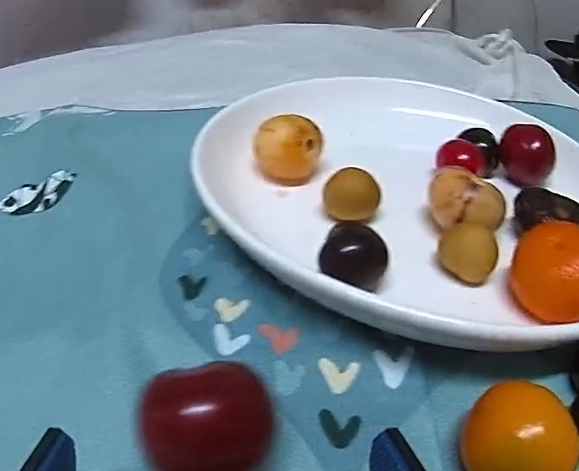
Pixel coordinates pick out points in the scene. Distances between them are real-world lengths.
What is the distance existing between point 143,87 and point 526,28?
3.729 ft

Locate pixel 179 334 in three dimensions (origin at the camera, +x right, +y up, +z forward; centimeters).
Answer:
(-4.2, -3.8, 17.8)

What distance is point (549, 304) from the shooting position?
0.576 ft

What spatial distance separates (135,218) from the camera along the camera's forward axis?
23.9cm

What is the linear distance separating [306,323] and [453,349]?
6.0 cm

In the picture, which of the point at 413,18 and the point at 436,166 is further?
the point at 413,18

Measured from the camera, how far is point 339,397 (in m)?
0.16

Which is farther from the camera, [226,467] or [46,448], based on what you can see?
[226,467]

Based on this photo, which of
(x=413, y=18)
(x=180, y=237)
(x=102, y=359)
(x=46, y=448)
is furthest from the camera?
(x=413, y=18)

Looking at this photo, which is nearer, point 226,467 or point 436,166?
point 226,467

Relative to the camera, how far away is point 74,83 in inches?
17.40

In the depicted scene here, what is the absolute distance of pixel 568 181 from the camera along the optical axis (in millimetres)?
282

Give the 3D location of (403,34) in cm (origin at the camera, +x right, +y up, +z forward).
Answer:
(16.0, 27.4, 60.7)

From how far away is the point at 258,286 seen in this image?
19.9 centimetres

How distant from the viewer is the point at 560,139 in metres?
0.30

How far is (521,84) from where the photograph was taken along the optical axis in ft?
1.42

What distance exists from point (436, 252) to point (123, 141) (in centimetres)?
21.5

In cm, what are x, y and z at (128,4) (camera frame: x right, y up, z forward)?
(-31.7, 50.0, 90.2)

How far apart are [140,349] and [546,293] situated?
0.533ft

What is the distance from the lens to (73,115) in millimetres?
353

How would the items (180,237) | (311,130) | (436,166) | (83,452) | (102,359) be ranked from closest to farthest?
(83,452) → (102,359) → (180,237) → (311,130) → (436,166)

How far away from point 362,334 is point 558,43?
127.3 cm

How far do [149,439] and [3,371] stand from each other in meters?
0.09
